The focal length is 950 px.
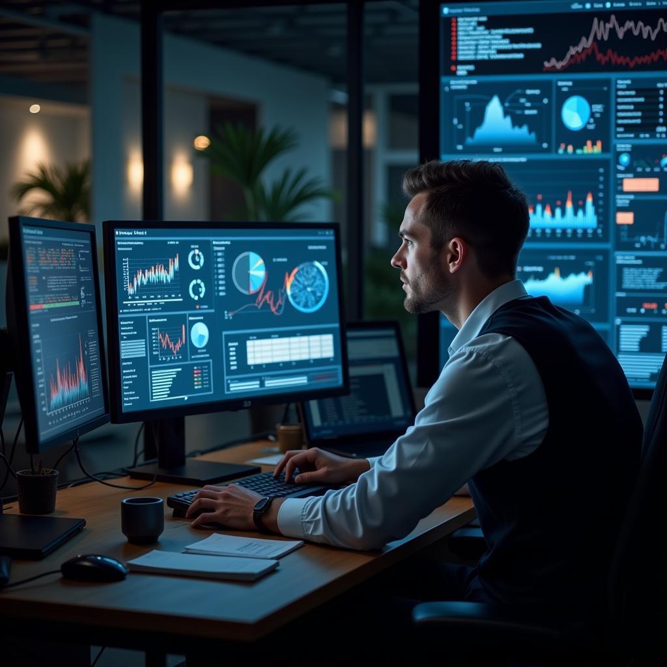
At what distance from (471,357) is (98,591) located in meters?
0.71

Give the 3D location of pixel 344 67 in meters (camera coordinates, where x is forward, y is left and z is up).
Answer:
(12.70, -0.15, 3.56)

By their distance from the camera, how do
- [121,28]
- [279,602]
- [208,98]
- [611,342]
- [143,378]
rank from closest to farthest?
[279,602] → [143,378] → [611,342] → [121,28] → [208,98]

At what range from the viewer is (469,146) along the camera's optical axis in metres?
2.90

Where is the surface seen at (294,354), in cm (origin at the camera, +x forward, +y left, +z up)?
(245, 10, -5)

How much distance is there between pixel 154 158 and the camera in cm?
321

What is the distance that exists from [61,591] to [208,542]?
1.04 ft

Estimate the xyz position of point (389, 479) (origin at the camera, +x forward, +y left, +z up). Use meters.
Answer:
(1.61, -0.10, -0.25)

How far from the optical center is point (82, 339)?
1920mm

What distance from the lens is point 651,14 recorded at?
9.11ft

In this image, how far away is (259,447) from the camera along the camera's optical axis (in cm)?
273

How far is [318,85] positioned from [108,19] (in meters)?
4.58

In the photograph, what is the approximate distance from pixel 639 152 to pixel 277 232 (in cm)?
115

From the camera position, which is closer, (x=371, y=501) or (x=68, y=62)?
(x=371, y=501)

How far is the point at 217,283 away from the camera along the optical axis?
2.26m

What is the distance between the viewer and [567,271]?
113 inches

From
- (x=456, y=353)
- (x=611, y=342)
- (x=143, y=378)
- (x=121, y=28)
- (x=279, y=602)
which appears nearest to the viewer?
(x=279, y=602)

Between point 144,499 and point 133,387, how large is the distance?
0.41 m

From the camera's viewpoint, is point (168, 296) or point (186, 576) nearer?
point (186, 576)

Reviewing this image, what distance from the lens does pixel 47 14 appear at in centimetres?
862

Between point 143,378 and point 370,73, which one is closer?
point 143,378

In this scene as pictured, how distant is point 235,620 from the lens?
4.32 feet

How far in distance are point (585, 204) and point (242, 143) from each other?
3.06m
